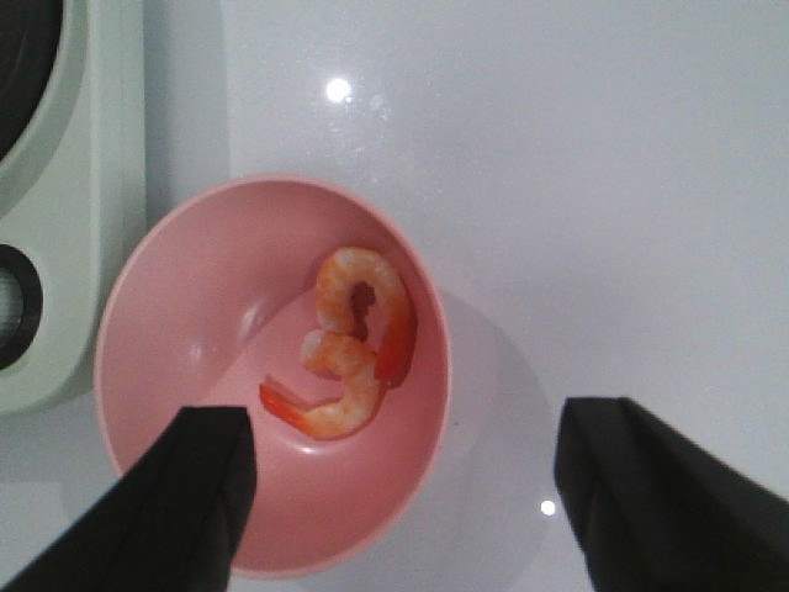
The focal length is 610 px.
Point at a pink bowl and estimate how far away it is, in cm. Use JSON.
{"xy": [210, 313], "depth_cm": 25.0}
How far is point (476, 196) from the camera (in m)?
0.26
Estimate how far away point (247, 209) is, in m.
0.22
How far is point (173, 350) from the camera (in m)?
0.24
